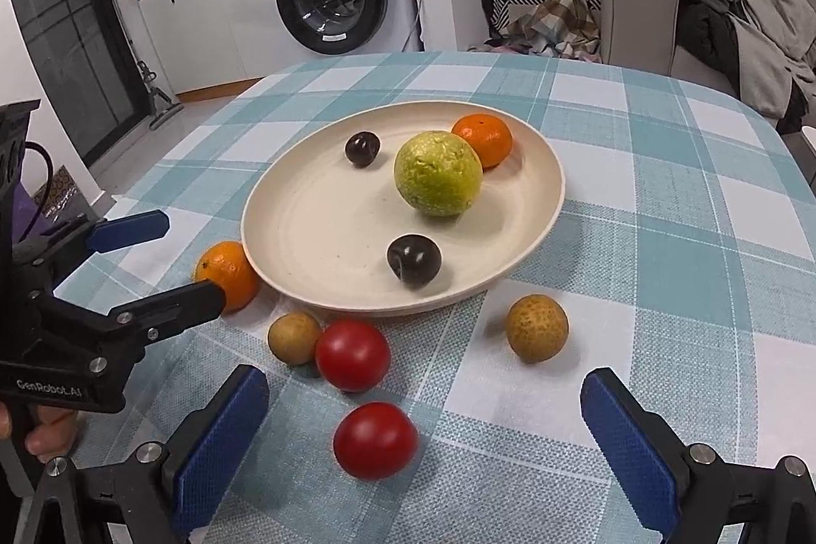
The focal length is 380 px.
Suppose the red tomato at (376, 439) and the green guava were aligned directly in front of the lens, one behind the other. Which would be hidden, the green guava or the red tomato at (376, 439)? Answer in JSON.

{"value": "the green guava"}

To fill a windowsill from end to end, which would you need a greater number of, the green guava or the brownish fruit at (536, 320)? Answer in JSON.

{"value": "the brownish fruit"}

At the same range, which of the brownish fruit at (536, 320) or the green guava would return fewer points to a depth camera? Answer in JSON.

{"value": "the brownish fruit"}

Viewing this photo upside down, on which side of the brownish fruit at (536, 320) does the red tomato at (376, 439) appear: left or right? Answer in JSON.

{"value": "right"}

